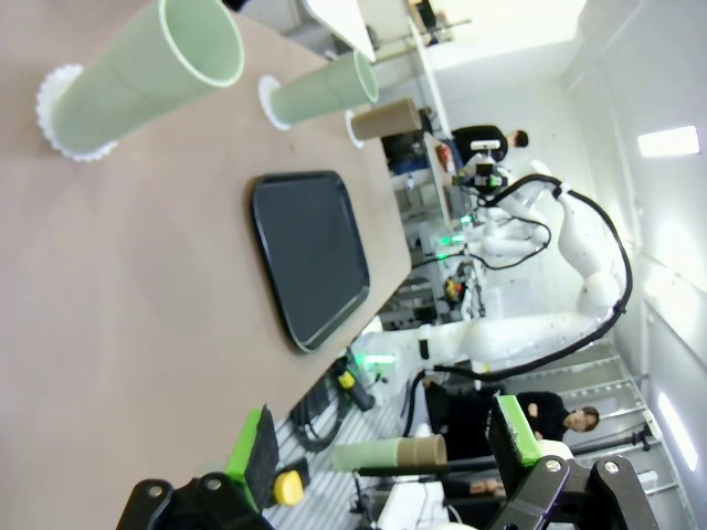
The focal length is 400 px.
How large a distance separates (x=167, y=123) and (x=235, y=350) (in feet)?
0.879

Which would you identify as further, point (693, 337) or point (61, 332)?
point (693, 337)

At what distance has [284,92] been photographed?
598 mm

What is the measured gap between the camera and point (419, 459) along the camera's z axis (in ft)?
2.490

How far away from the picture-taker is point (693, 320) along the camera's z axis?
2.483m

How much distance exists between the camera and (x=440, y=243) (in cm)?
264.4

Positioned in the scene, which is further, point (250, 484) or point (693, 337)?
point (693, 337)

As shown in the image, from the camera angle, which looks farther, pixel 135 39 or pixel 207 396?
pixel 207 396

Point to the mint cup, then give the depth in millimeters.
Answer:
(145,75), 212 millimeters

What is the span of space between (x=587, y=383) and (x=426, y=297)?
260.5 centimetres

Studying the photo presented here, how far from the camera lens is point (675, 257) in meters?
2.721

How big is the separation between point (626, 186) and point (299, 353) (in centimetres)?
416.6

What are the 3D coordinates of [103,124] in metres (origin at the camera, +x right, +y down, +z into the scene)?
(-0.190, -0.112, 0.251)

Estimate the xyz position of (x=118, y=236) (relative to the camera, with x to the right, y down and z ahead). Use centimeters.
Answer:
(-20.9, -3.1, 31.8)

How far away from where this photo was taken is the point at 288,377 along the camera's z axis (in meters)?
0.525

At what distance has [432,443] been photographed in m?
0.783

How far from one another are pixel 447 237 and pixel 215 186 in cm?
237.7

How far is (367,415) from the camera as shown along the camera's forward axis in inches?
41.94
